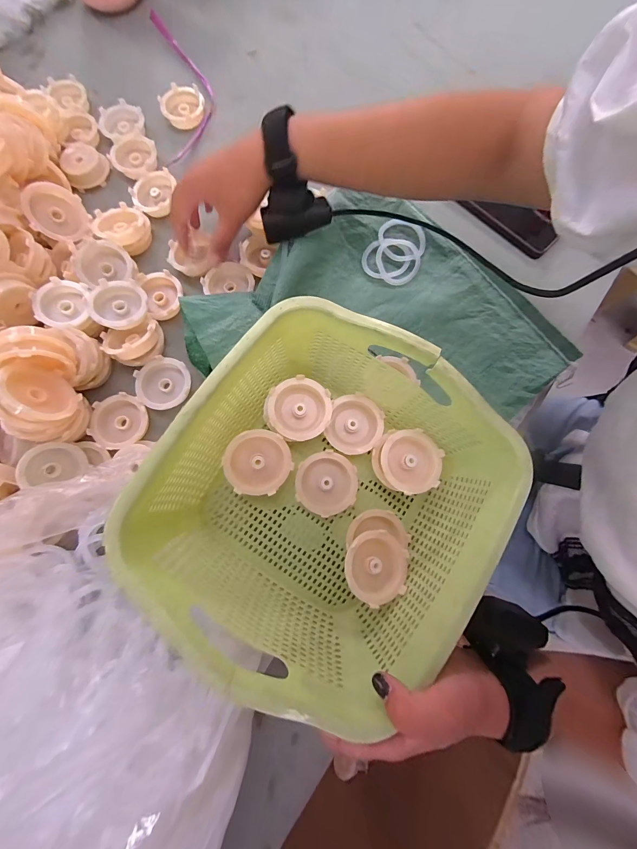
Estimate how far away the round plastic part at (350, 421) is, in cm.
30.7
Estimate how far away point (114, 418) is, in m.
0.321
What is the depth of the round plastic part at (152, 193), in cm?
38.8
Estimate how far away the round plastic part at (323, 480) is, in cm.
29.4
